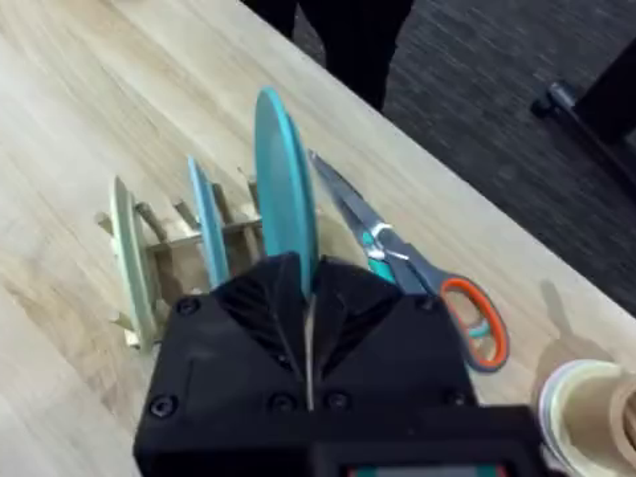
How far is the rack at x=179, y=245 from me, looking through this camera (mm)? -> 376 mm
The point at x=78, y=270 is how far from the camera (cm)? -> 36.7 cm
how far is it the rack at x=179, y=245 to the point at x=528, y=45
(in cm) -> 150.8 cm
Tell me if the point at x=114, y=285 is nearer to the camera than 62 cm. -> yes
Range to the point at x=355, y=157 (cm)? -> 40.5 cm
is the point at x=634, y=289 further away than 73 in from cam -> no
